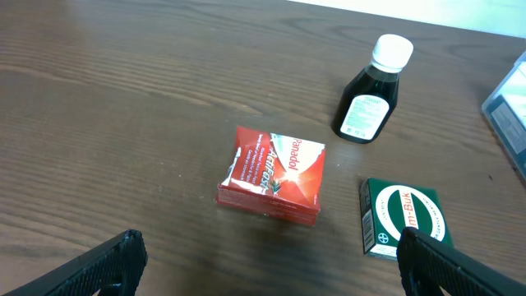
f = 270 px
<question>How far ahead of your fingertips is the barcode at (x=367, y=217), counting only the way the gripper faces? A rough figure will do.</question>
<answer>about 10 cm</answer>
<question>Measure how far the green box at (x=399, y=205) is from the gripper's fingertips. A rough figure will do.</question>
<answer>about 17 cm</answer>
<question>Teleop here — fingers closer to the white cap or the red box at (x=271, y=185)?</question>
<answer>the red box</answer>
<question>The barcode at (x=367, y=217) is to the right of the end effector, true? (Y/N)</question>
<answer>Y</answer>
